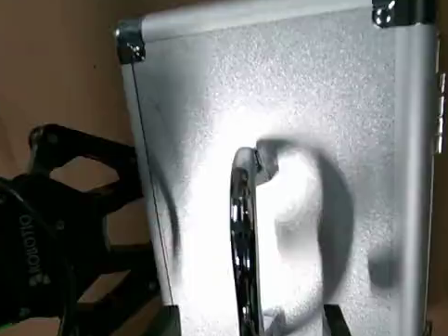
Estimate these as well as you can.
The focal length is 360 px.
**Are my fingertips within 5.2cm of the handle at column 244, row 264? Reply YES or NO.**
YES

